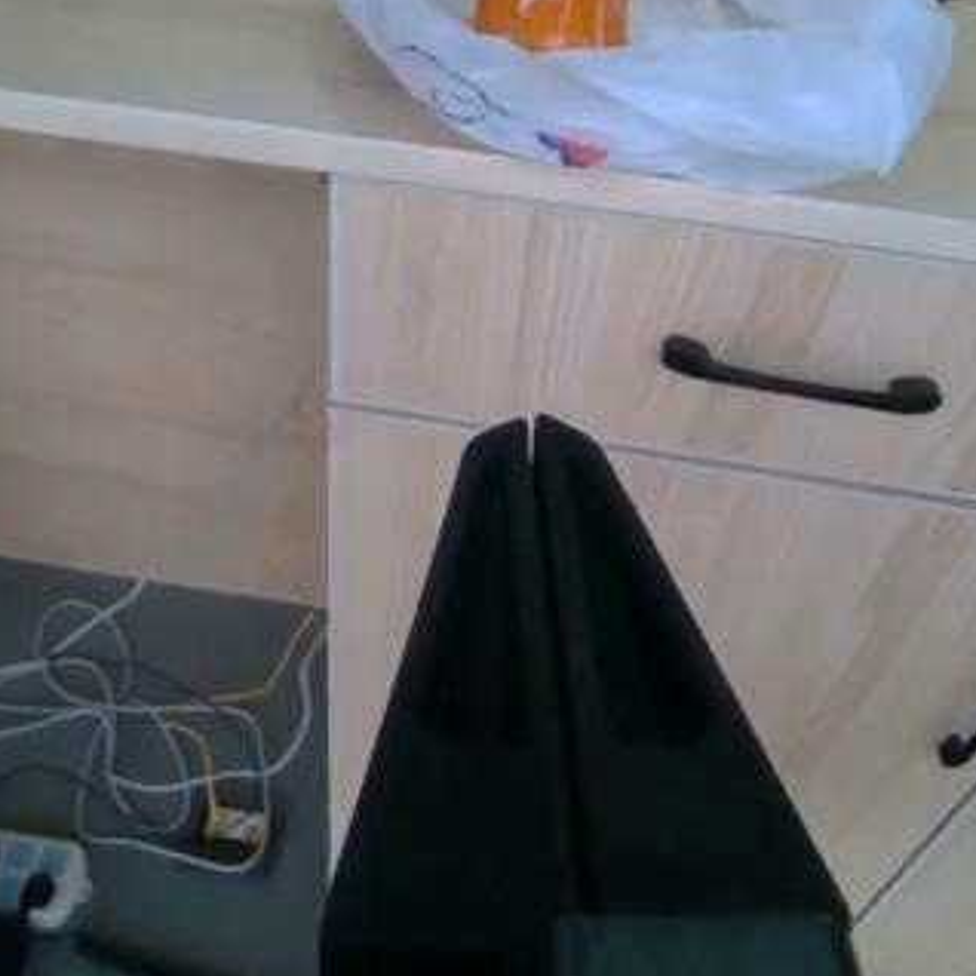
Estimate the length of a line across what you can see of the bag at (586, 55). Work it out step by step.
Actual size ~ 22.6 cm
Edge pixels: (379, 55), (949, 55)
Size in pixels = 949 - 379 = 570 px
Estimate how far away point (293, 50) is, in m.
0.497
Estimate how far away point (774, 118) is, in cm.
36.2
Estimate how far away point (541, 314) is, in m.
0.487
